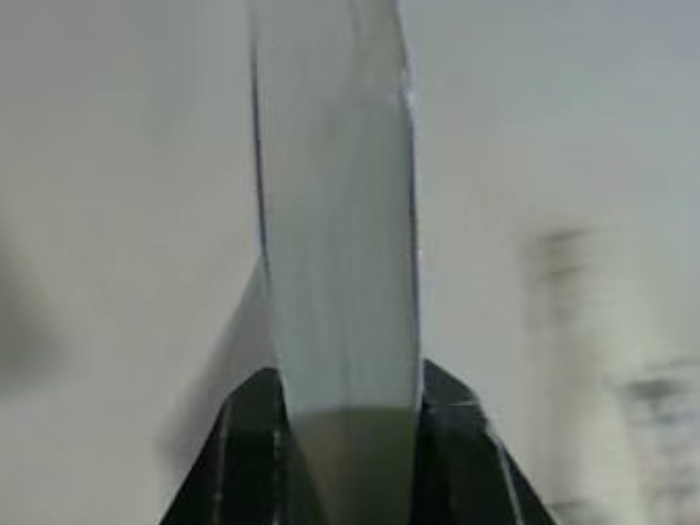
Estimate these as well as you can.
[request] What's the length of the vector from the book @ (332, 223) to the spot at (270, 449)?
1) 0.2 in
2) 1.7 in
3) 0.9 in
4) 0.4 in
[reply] 3
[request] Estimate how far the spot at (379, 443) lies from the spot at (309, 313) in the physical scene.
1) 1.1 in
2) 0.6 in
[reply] 2
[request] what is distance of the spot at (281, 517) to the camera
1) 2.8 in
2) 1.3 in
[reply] 1
